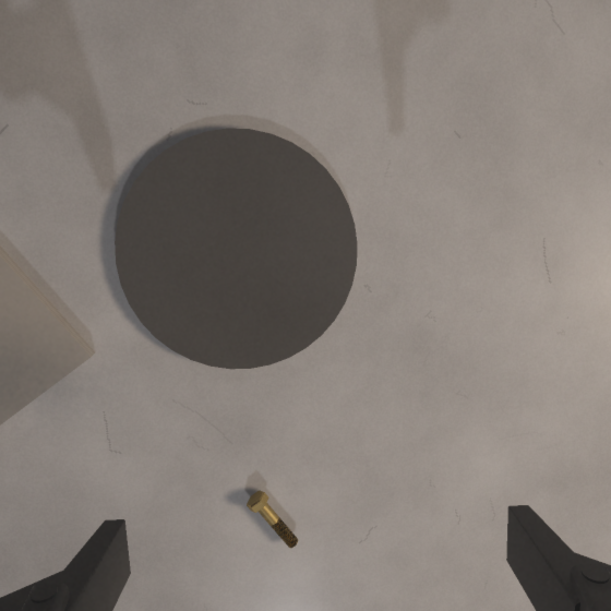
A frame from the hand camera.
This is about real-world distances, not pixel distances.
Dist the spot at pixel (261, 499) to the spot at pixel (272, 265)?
9.1 centimeters.

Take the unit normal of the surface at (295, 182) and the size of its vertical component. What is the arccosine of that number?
0 degrees.

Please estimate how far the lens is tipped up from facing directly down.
13 degrees.

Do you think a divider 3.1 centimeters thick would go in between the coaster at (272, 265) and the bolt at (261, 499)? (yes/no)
Yes.

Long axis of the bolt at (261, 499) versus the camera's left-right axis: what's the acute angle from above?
54 degrees.

